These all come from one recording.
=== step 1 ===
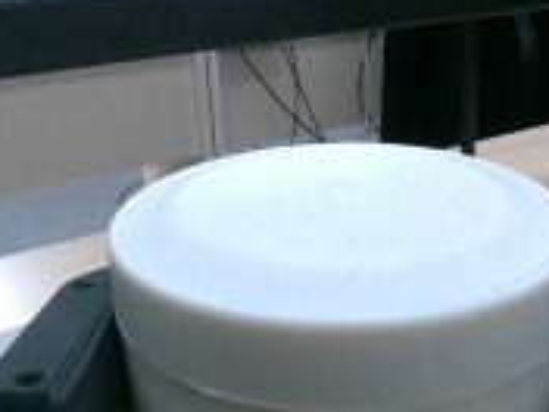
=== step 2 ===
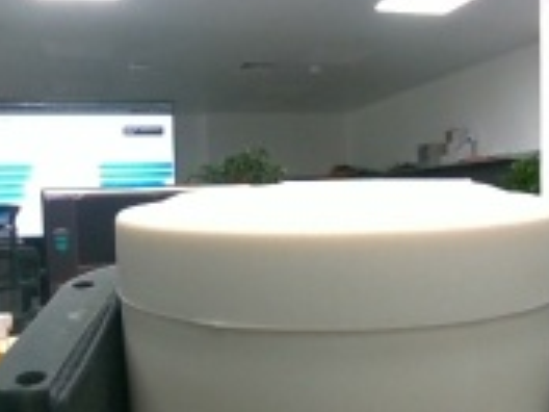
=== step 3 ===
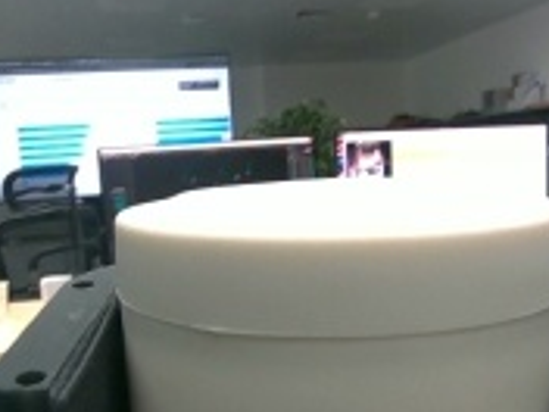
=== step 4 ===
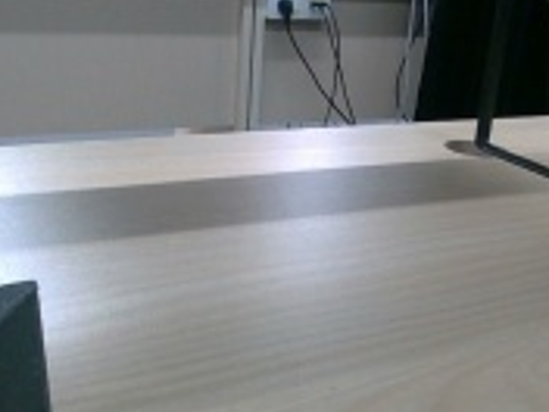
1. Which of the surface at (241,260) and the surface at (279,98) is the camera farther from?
the surface at (279,98)
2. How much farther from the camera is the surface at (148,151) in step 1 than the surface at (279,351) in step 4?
1213 mm
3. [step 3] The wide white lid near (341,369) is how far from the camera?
about 65 mm
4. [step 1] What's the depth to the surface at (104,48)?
about 151 mm
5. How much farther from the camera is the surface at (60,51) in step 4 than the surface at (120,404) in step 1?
1273 mm
